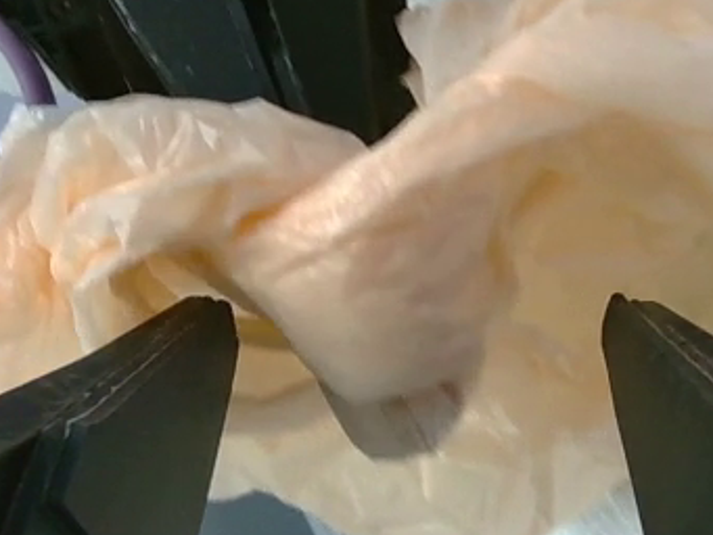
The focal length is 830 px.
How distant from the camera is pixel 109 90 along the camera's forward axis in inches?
6.54

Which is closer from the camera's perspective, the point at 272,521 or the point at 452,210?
the point at 452,210

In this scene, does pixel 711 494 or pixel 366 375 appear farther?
pixel 366 375

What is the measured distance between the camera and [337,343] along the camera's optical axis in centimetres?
12.7

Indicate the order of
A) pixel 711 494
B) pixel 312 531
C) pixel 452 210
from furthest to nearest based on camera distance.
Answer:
pixel 312 531
pixel 452 210
pixel 711 494

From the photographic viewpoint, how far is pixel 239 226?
0.402 ft

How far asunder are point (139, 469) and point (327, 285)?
0.035 meters

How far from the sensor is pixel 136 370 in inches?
4.54

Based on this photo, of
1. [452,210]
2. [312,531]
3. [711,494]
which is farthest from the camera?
[312,531]

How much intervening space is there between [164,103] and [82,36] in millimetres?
42

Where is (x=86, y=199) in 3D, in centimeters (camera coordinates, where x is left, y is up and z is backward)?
(4.1, 1.1, -12.8)

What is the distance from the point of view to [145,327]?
13.2cm

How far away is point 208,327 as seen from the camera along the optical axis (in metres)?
0.137

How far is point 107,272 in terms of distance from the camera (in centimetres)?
12.7

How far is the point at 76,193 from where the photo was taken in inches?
5.09

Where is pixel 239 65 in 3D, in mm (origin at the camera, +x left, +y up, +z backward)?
(19, 33, -135)

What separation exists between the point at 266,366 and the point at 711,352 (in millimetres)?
86

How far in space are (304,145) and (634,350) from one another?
0.195 ft

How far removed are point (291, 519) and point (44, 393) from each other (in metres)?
0.484

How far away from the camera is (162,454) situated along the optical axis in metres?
0.120

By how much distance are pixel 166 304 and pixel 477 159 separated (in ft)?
0.197

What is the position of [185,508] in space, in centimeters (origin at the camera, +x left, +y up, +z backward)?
(2.6, -3.6, -12.9)

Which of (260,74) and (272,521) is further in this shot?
(272,521)
